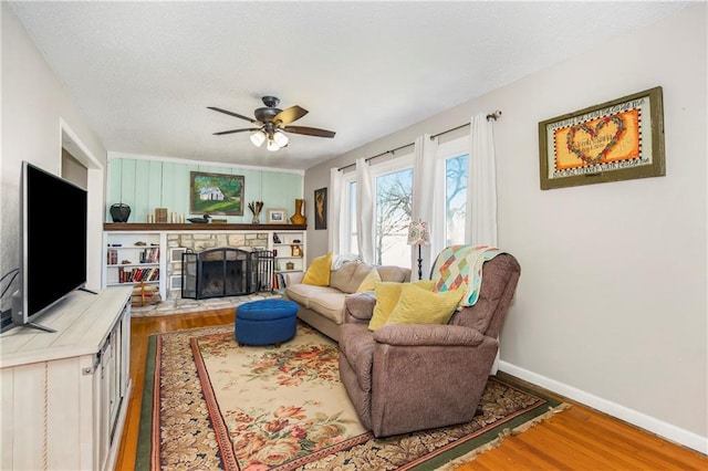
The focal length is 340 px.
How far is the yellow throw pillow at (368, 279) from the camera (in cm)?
363.5
